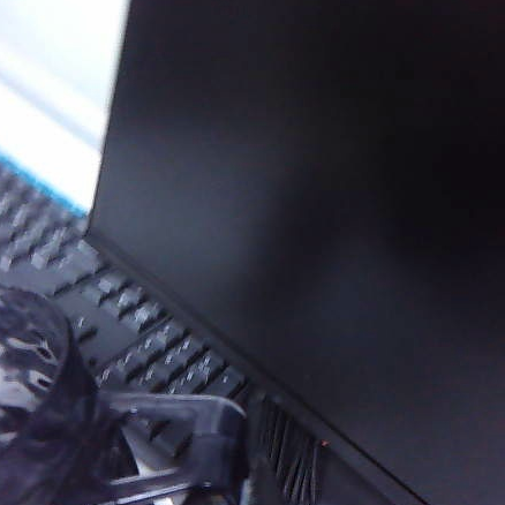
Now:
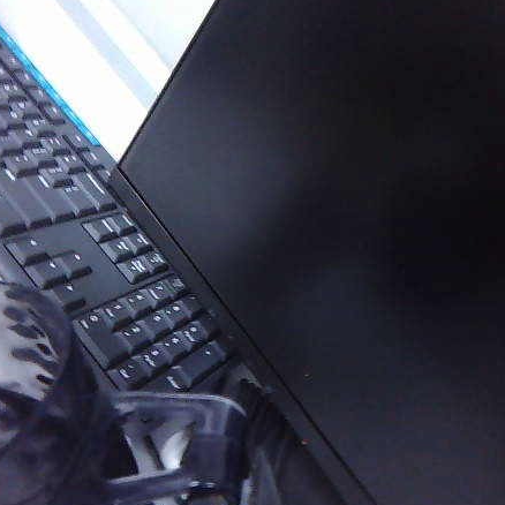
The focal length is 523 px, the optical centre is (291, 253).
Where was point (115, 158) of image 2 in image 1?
hidden
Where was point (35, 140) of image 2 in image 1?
[23, 228]
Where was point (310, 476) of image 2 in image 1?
[354, 472]
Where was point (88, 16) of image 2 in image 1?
[43, 102]
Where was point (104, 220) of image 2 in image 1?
[101, 280]
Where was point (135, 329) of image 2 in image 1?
[149, 373]
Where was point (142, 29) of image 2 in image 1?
[91, 98]
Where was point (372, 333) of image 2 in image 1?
[346, 317]
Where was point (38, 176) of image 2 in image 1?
[30, 262]
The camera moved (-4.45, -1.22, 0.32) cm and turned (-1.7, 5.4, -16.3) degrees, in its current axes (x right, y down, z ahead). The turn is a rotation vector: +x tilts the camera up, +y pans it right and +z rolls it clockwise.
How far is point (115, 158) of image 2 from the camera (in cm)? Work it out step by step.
Same point in image 1: hidden, so can't triangulate
Depth by eye: about 44.3 cm
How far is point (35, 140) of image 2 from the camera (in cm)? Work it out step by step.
Same point in image 1: (23, 228)
Lens distortion: small
With the camera's turn undone = (23, 228) rotated by (1.7, -5.4, 16.3) degrees = (-22, 125)
Shift in x = -22 - 35 = -57 px
Pixels from centre = -22 - 291 = -313 px
Depth = (focal length * move right - pixels from centre * move ahead) / shift = (523 * (-4.45) - (-313) * 0.32) / (-57) = (-2327.35 - (-100.16)) / (-57) = -2227.19 / (-57) = 39.1 cm
